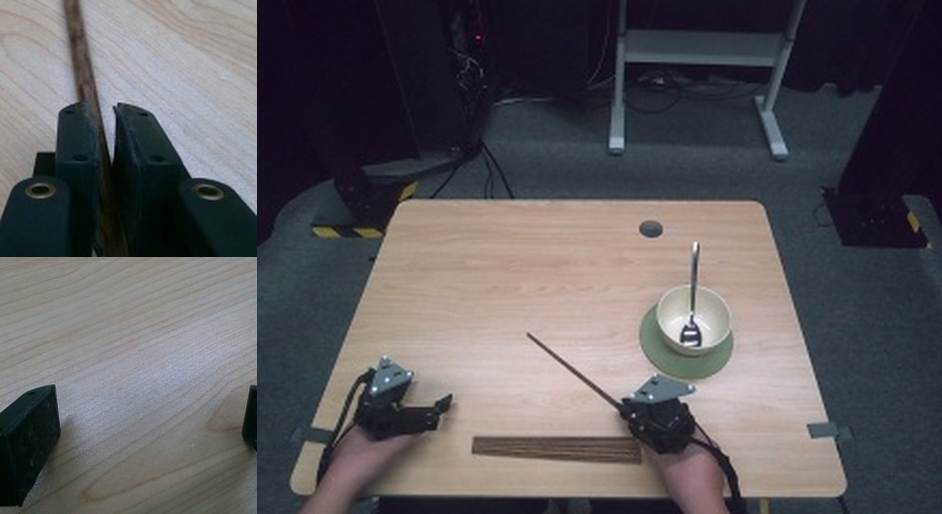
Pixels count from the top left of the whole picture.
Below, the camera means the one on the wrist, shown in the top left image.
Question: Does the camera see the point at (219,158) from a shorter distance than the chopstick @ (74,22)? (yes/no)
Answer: Yes

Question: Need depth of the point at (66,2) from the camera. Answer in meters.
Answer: 0.144 m

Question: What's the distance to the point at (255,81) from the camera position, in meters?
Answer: 0.133 m

